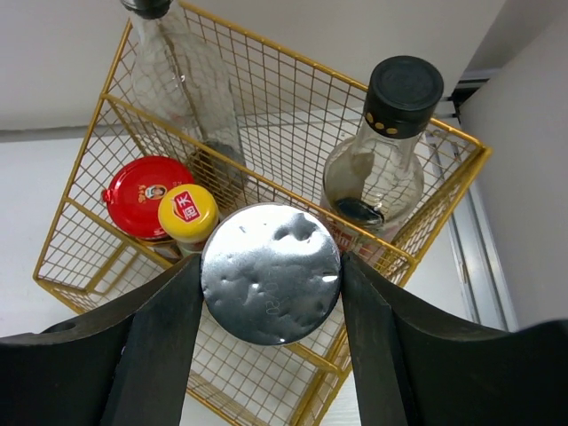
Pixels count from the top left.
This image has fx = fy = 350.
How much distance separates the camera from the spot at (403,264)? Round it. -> 21 cm.
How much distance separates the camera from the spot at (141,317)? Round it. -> 8 cm.
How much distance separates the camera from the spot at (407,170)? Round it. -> 20 cm.
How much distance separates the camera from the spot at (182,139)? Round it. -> 25 cm.
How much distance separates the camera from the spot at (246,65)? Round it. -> 41 cm.
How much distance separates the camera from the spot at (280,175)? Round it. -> 46 cm.
